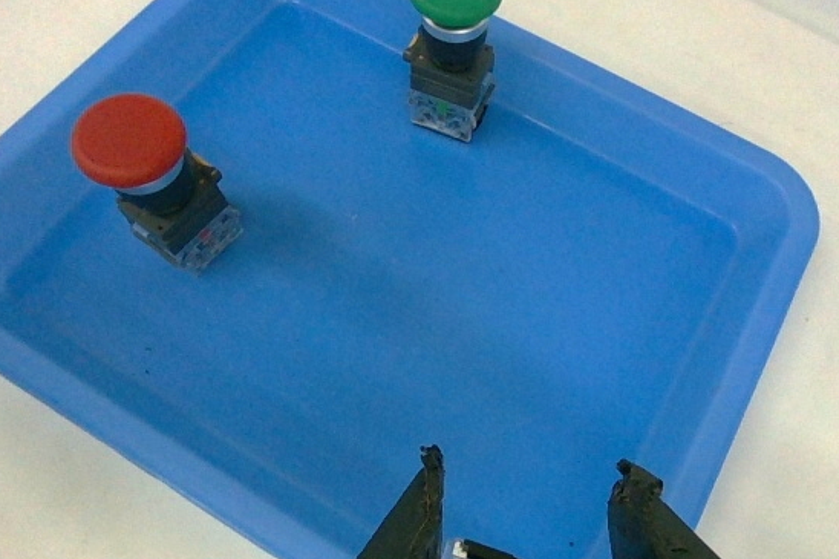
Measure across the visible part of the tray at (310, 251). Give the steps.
True span ≈ 32.4 cm
Edges: (31, 112), (724, 458)
Span in the image = √((724 - 31)² + (458 - 112)²) = 775 px
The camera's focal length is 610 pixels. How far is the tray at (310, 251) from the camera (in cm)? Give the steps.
Distance from the camera = focal length × true span / span in the image = 610 × 32.4 / 775 = 25.5 cm
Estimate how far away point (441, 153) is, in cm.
30.4
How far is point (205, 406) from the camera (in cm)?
25.3
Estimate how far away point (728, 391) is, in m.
0.24
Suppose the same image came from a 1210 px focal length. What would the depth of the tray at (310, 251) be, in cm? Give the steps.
Distance from the camera = focal length × true span / span in the image = 1210 × 32.4 / 775 = 50.6 cm
